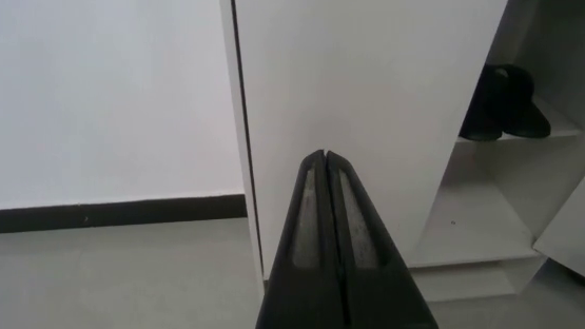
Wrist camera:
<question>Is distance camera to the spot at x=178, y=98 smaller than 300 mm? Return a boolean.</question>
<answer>false</answer>
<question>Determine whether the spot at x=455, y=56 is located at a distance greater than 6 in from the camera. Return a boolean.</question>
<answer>true</answer>
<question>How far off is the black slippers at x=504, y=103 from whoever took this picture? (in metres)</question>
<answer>0.520 m</answer>
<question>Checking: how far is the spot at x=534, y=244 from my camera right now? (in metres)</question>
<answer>0.576 m</answer>
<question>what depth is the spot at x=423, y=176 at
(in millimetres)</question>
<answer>425 mm</answer>
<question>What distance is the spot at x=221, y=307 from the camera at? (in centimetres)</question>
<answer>65.5 cm</answer>
